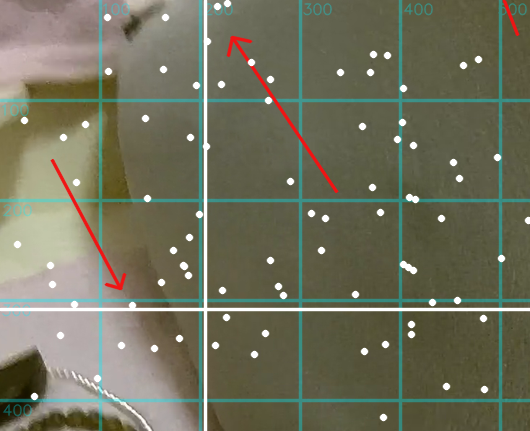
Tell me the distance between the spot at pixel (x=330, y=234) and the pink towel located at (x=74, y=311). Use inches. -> 6.5 inches.
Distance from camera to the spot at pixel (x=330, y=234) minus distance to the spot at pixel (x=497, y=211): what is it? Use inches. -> 1.3 inches.
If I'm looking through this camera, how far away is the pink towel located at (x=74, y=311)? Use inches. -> 9.5 inches.
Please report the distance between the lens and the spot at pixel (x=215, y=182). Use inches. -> 6.6 inches.
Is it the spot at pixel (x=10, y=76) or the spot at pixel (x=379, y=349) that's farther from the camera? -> The spot at pixel (x=10, y=76).
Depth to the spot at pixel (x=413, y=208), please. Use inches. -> 4.1 inches.
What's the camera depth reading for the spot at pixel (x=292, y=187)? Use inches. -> 5.3 inches.
